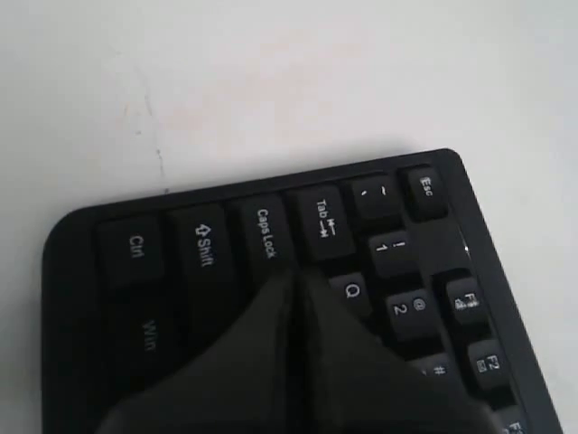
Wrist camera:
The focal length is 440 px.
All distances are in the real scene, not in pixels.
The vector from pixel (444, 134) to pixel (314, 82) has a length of 2 inches.
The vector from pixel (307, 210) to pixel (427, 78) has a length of 4 inches.
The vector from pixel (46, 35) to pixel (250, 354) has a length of 6 inches.
